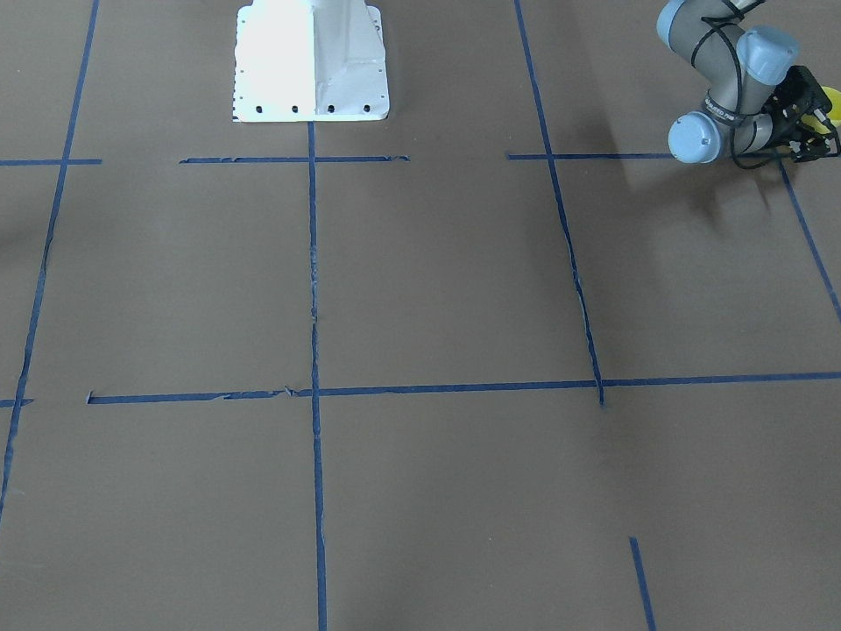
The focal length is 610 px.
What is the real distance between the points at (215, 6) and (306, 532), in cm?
94.5
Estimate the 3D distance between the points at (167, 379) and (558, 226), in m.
0.636
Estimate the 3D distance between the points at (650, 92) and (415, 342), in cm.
66.0
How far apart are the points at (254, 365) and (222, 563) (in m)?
0.257
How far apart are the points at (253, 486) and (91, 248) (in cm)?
43.8
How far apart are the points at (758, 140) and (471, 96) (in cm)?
45.1
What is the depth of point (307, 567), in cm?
74.2
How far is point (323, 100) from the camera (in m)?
1.025
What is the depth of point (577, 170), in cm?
101.5
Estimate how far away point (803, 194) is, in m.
1.016
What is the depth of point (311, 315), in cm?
88.1
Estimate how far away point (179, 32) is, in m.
1.095
